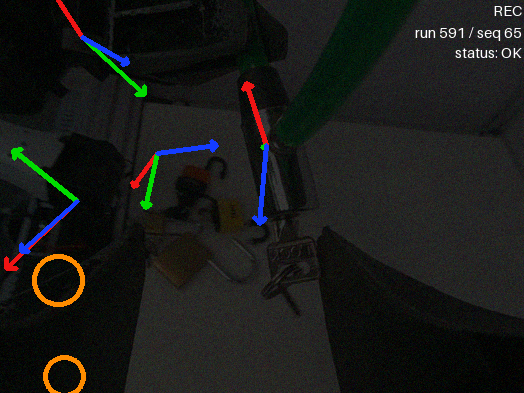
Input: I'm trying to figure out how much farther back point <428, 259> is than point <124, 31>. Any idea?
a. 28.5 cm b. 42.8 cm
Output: b. 42.8 cm
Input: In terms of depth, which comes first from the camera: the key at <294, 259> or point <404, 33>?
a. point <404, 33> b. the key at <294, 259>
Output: b. the key at <294, 259>
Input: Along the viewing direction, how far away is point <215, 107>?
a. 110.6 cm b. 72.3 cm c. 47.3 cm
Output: b. 72.3 cm
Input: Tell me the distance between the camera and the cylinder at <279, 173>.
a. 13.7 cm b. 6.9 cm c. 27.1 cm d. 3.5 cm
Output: a. 13.7 cm
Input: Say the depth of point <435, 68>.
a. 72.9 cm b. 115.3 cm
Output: a. 72.9 cm
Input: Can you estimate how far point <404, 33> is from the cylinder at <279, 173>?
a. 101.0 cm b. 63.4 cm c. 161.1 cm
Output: b. 63.4 cm
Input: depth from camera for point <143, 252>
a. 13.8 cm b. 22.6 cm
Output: a. 13.8 cm
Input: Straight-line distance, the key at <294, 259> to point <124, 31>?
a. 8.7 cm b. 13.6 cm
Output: b. 13.6 cm
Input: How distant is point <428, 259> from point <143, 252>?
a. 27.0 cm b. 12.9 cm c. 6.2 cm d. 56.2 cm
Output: d. 56.2 cm
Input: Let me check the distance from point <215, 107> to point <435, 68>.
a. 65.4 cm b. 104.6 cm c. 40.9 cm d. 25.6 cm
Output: c. 40.9 cm
